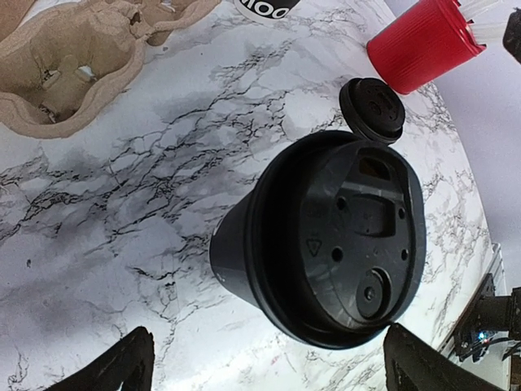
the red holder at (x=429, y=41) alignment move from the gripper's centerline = 8.2 inches to the right and 6.4 inches up
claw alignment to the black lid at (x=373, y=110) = 4.5 inches to the right and 2.5 inches up
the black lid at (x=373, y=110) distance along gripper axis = 8.9 inches
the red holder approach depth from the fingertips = 10.6 inches
